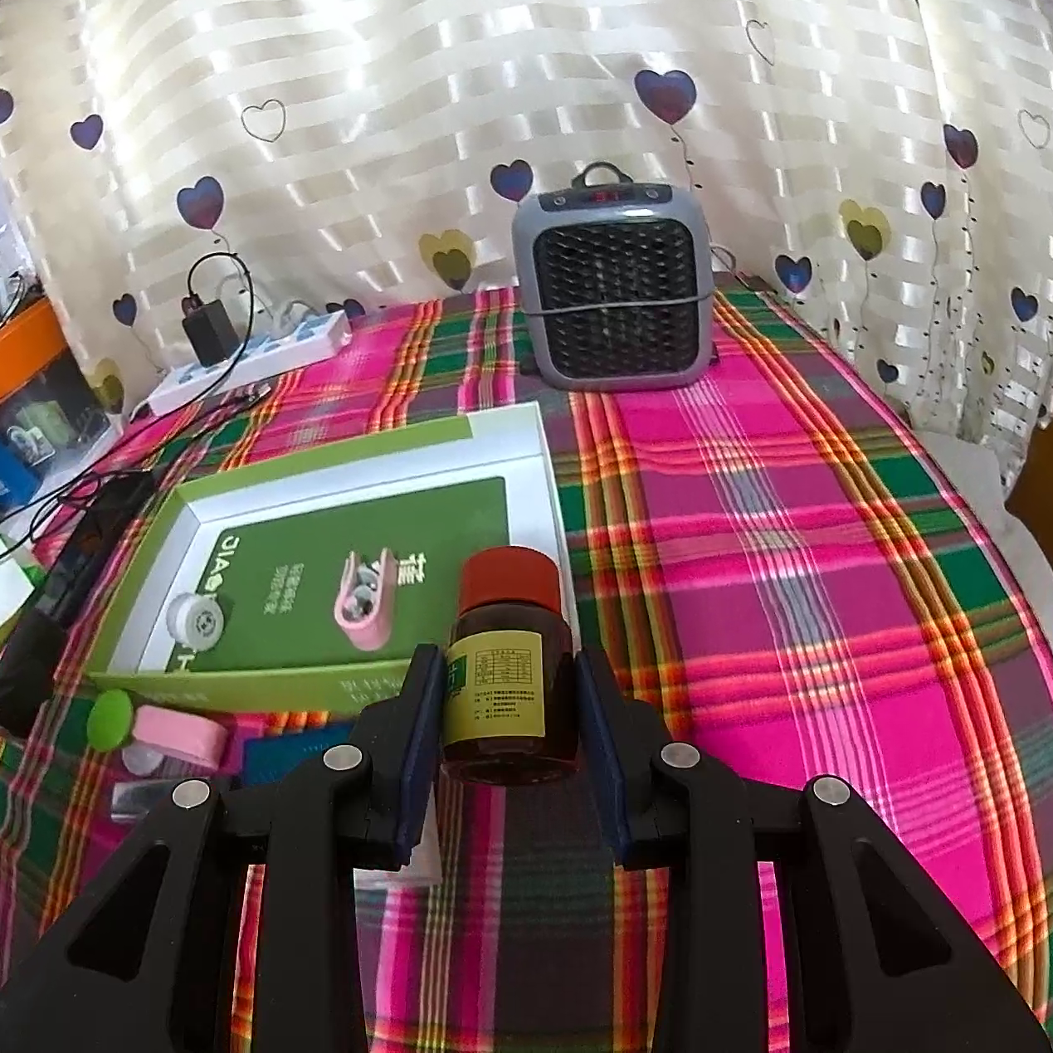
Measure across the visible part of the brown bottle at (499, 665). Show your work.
Real span ≈ 2.8 cm
Edges: (448, 665), (572, 665)
Span in the image = 572 - 448 = 124 px
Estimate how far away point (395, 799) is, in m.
0.072
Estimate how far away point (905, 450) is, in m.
0.234
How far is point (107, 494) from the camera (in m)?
0.360
